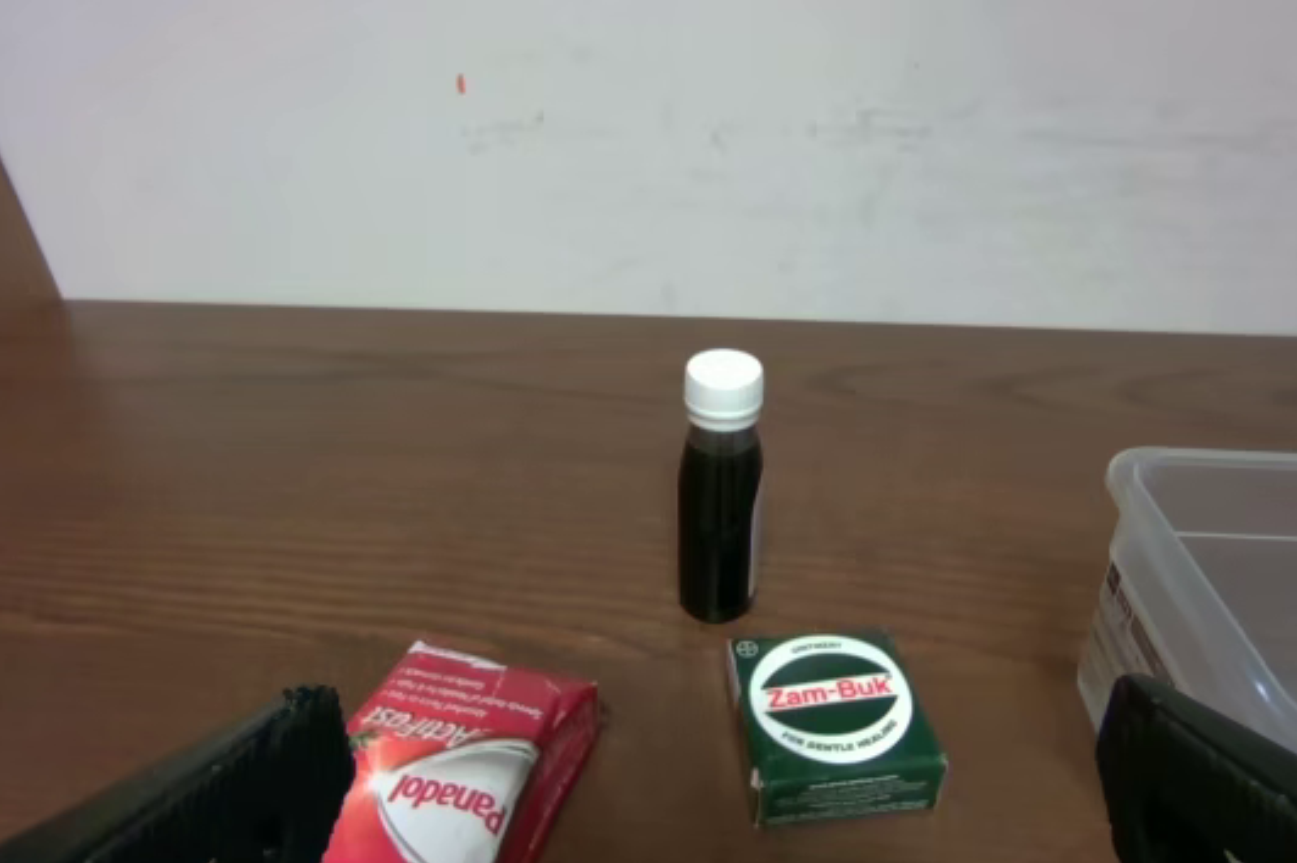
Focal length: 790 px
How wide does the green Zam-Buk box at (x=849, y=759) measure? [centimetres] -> Something like 6.2 cm.
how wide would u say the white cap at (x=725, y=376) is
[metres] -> 0.028 m, roughly.
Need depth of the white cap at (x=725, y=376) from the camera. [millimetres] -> Around 290 mm.
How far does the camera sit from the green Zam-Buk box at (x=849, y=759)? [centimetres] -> 25.7 cm or so.
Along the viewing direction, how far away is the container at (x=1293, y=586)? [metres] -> It's about 0.298 m away.
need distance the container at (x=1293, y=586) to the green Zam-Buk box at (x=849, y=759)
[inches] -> I get 7.4 in.
